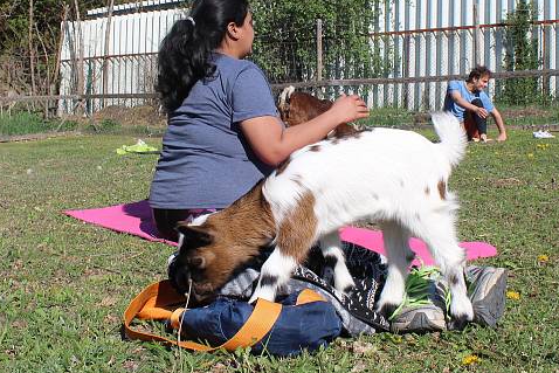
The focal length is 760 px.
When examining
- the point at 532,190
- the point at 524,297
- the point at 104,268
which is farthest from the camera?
the point at 532,190

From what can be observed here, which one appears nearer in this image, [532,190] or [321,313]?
[321,313]

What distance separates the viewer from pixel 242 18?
387cm

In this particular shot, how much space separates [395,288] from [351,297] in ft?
0.69

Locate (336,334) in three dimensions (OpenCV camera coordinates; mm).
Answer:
(237, 618, 3215)

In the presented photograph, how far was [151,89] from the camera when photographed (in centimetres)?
2111

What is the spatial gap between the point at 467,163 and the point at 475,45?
7827 mm

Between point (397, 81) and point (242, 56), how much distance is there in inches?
441

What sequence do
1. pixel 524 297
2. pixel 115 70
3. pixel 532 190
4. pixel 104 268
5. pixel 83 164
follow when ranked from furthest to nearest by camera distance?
pixel 115 70 > pixel 83 164 > pixel 532 190 > pixel 104 268 > pixel 524 297

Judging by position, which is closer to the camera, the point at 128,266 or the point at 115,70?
the point at 128,266

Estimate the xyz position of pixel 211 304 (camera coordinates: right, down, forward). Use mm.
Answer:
(-289, 498, 3262)

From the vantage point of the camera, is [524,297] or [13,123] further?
[13,123]

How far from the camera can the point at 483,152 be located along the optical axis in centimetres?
1068

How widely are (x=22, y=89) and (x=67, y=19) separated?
432cm

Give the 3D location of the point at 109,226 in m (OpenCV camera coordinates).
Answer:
(-1.34, 0.31, 6.02)

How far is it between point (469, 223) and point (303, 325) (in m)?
3.07

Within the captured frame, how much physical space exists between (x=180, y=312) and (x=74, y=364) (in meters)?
0.46

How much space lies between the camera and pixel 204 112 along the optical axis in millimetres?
3783

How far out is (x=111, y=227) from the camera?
235 inches

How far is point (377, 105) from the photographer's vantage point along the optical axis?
1652cm

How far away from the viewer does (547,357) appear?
2.97m

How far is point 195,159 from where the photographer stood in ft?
12.7

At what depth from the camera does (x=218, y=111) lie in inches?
148
